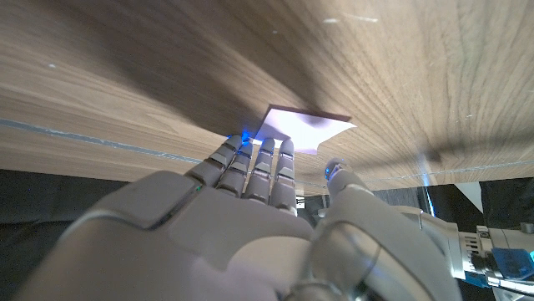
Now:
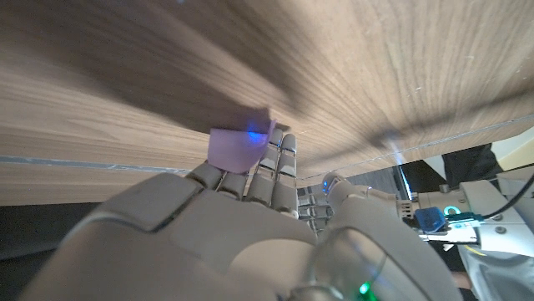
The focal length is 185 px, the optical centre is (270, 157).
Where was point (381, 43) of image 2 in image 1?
[442, 73]
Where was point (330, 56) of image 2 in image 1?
[388, 81]
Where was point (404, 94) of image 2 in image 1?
[452, 119]
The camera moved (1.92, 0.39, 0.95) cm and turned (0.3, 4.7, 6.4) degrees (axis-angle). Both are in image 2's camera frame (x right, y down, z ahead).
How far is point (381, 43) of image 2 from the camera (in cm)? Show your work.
Same point in image 1: (442, 73)
Lens distortion: small, but non-square pixels can throw off triangulation
Depth ≈ 8.7 cm
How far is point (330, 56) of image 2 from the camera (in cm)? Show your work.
Same point in image 1: (388, 81)
Lens distortion: small, but non-square pixels can throw off triangulation
Depth ≈ 9.1 cm
